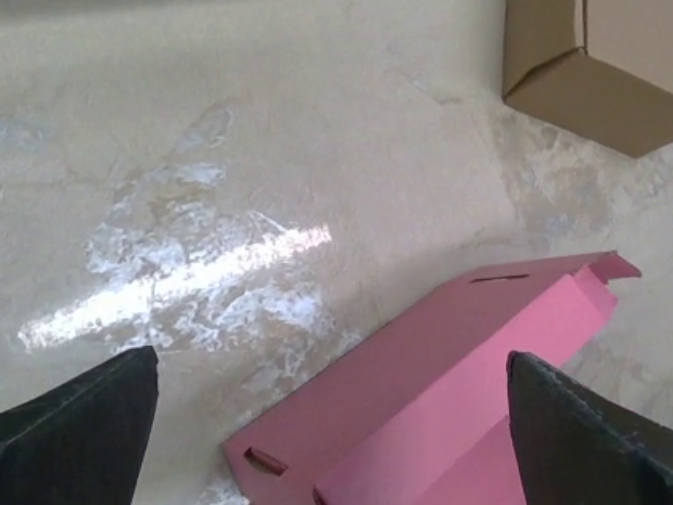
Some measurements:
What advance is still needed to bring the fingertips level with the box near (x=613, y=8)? about 22 centimeters
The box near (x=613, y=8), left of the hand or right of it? right
